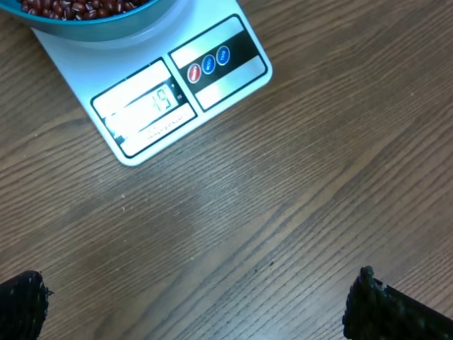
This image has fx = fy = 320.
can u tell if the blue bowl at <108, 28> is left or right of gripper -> left
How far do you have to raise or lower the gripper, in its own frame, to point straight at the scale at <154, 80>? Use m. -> 0.030 meters up
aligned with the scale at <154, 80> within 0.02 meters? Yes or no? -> no
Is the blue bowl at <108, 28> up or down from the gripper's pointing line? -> up
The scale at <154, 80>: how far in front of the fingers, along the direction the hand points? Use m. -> 0.194 meters
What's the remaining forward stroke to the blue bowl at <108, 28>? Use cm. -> 15.1 centimeters
